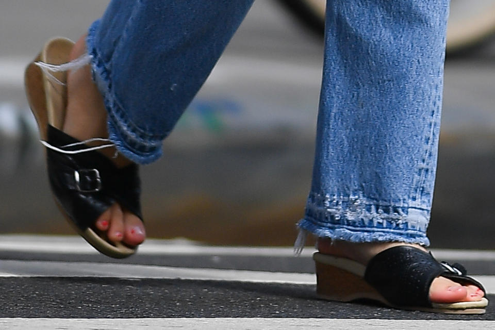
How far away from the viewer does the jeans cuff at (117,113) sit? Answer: 5.9 ft
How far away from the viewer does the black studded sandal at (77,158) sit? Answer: 6.0 ft
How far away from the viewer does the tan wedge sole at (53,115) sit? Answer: 6.1 ft
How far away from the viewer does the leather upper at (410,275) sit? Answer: 5.4 ft
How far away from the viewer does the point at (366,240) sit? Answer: 5.5 ft
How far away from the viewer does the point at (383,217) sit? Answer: 5.5 ft
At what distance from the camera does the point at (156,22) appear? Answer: 5.7 ft
